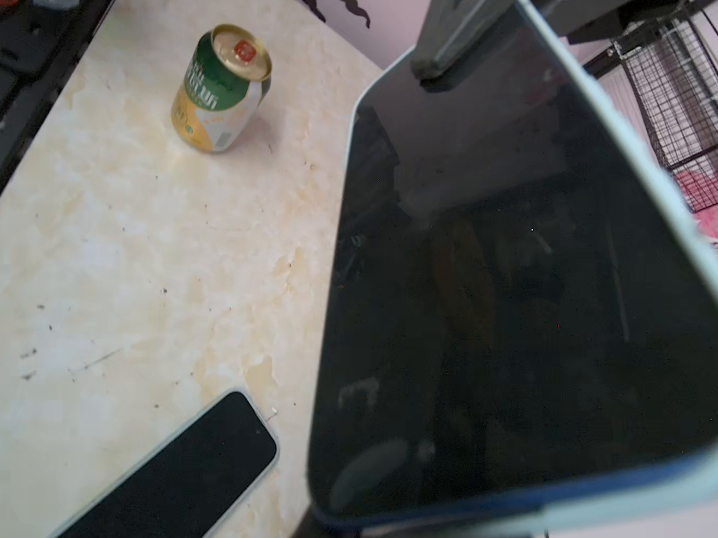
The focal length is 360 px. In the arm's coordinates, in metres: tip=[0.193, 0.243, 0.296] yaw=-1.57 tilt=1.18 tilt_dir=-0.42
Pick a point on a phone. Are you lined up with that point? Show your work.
Phone: pixel (131, 537)
Spot straight below the gripper: (138, 466)
Gap right in the image: about 0.008 m
Gap up in the image: about -0.040 m
Image right, in the arm's axes = (cos(yaw), sin(yaw)) = (cos(-1.57), sin(-1.57)) = (0.001, -1.000)
Image up, in the arm's axes = (-sin(yaw), cos(yaw)) = (1.000, 0.001)
Move = gap right * image right + gap up * image up = 0.008 * (0.001, -1.000) + (-0.040) * (1.000, 0.001) = (-0.040, -0.008) m
Goal = tip + move = (0.193, 0.243) + (-0.040, -0.008) = (0.153, 0.235) m
Distance to move = sqrt((-0.040)^2 + (-0.008)^2) = 0.041 m
Lined up (within 0.02 m)? 0.041 >= 0.02, so no
